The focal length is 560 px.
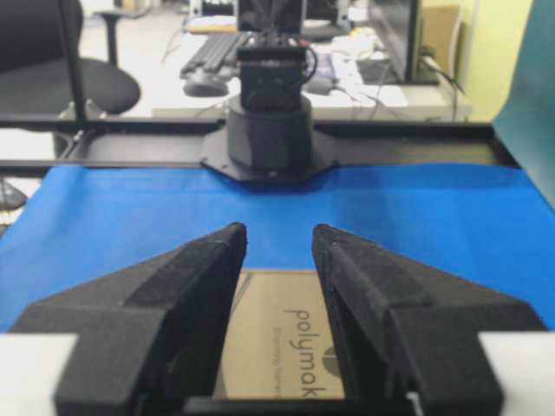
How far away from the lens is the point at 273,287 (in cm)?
57.1

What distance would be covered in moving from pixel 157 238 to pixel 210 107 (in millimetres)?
471

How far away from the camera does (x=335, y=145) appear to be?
83.9cm

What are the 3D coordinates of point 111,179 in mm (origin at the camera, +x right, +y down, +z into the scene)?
(-221, -49, 766)

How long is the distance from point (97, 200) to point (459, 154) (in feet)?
1.737

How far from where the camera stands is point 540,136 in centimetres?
73.7

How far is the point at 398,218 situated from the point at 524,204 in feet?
0.578

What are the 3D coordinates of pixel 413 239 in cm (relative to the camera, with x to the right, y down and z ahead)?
(16.2, 2.7, 65.8)

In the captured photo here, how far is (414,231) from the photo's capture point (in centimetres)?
67.2

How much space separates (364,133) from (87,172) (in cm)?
42.9

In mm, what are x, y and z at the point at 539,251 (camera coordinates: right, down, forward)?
(302, 41, 640)

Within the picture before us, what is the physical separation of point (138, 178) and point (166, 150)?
0.329ft

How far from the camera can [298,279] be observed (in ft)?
1.912

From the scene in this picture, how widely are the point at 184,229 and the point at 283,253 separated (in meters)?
0.125

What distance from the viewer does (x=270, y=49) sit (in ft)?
2.202

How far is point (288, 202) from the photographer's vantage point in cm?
72.4

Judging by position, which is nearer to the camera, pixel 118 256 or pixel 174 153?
pixel 118 256

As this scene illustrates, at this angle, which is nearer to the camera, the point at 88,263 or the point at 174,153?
the point at 88,263

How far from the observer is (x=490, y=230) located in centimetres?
67.8

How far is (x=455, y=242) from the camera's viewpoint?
0.654 meters
